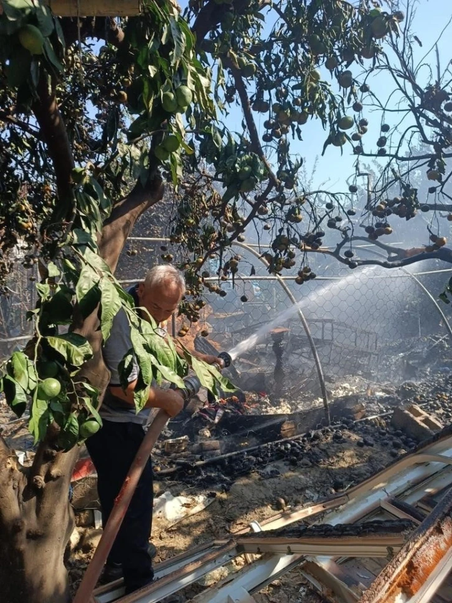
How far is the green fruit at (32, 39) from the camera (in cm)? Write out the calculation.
Edge pixels: (32, 25), (32, 55)
Physical size ~ 9.6 cm
Apparent size = 55 - 25 = 30 px
Focal length ~ 400 px
Distance = focal length * physical size / apparent size = 400 * 9.6 / 30 = 128.0 cm
